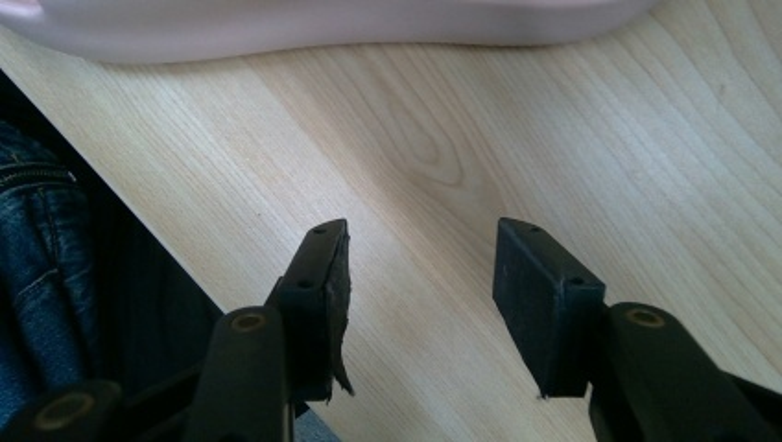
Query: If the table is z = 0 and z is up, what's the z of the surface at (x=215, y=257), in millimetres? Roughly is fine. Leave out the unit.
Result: 0
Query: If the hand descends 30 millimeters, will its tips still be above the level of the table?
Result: Yes.
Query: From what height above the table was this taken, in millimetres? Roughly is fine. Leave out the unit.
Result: 168
